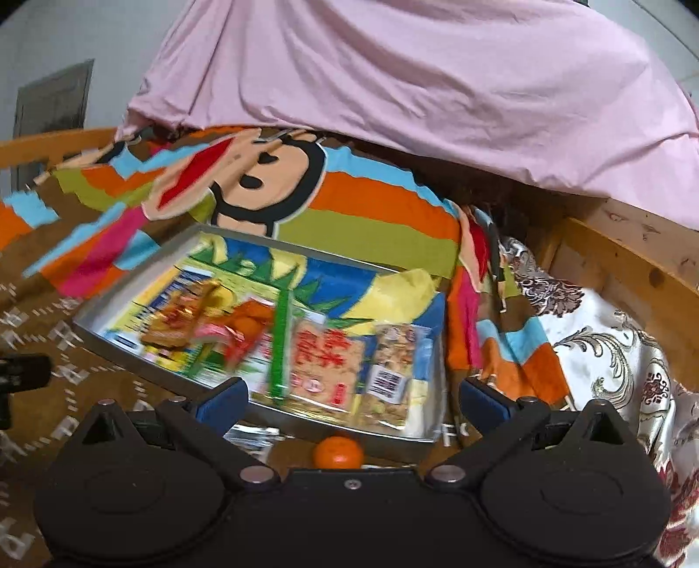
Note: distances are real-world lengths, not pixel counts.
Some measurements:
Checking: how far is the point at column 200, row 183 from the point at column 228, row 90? approx. 16.3 in
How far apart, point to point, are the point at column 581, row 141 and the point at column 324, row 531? approx. 25.7 in
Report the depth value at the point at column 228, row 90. approx. 25.7 in
